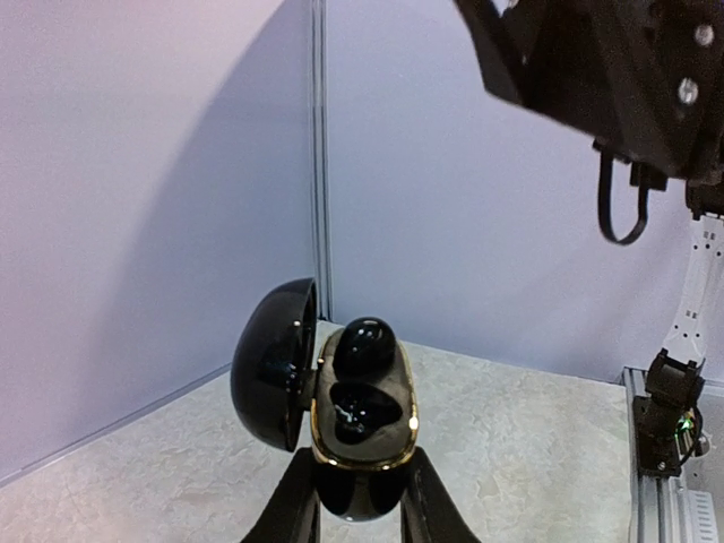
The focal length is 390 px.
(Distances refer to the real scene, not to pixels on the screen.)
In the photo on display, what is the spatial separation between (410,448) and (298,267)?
0.85 metres

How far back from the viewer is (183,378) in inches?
25.79

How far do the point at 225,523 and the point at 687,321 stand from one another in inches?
24.59

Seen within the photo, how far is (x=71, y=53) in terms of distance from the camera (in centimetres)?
39.0

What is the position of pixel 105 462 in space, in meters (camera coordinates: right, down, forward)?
(-0.363, 0.282, 0.421)

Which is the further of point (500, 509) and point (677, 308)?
point (677, 308)

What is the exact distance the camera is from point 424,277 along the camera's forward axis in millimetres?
844

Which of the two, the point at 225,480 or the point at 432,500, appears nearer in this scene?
the point at 432,500

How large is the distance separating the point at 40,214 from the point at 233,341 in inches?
18.03

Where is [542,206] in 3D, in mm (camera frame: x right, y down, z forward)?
(350, -113, 674)

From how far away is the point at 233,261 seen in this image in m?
0.74

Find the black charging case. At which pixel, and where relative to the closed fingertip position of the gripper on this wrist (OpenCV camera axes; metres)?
(364, 447), offset (0.001, -0.015, -0.018)

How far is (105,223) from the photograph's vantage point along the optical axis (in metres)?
0.50

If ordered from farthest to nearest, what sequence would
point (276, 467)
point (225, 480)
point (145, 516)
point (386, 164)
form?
1. point (386, 164)
2. point (276, 467)
3. point (225, 480)
4. point (145, 516)

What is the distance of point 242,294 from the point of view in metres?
0.77

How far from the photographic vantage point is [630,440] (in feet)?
1.46

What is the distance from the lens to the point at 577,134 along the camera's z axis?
60.3 cm

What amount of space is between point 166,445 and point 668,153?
0.62 metres
